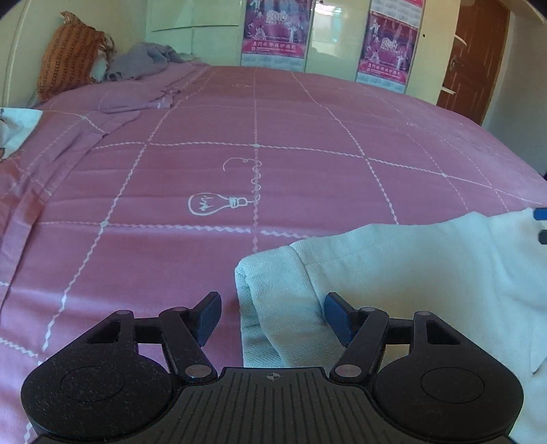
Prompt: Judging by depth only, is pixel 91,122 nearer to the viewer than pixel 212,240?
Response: no

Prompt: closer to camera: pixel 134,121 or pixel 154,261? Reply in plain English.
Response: Pretty sure it's pixel 154,261.

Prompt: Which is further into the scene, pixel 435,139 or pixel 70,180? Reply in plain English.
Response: Pixel 435,139.

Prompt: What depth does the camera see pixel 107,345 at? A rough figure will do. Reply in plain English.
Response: Looks like 6 cm.

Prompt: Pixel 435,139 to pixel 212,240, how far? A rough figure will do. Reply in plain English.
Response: It comes to 49 cm.

